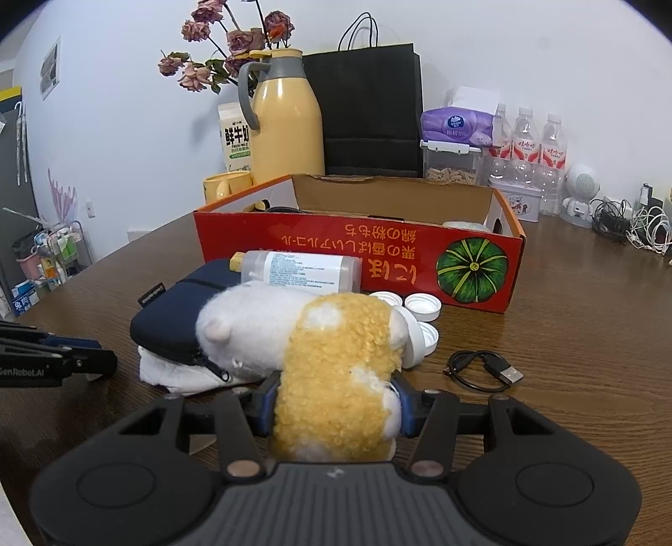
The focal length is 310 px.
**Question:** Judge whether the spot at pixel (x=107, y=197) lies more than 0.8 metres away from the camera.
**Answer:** Yes

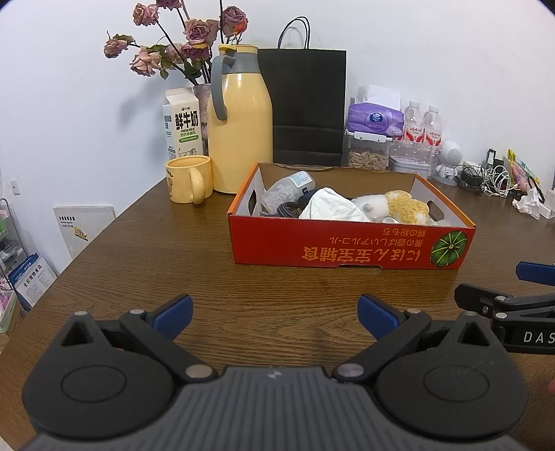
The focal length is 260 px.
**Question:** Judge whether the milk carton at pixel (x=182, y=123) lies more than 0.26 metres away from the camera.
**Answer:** Yes

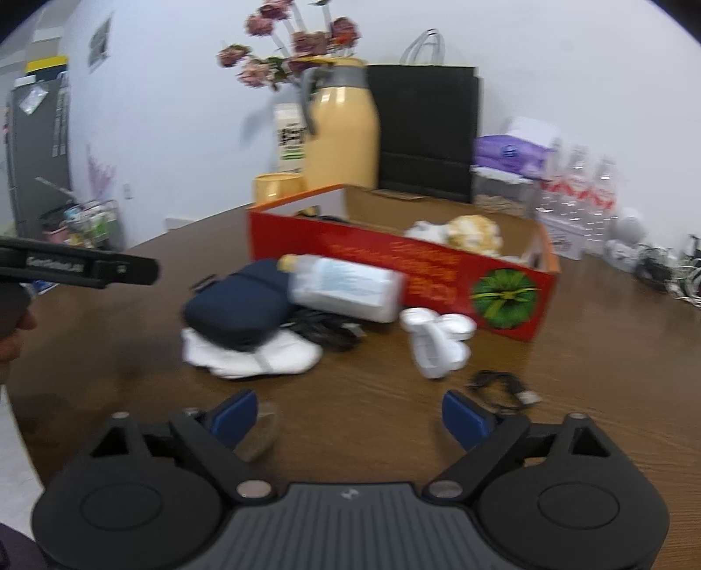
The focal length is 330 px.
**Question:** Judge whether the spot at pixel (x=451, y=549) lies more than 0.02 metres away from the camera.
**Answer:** Yes

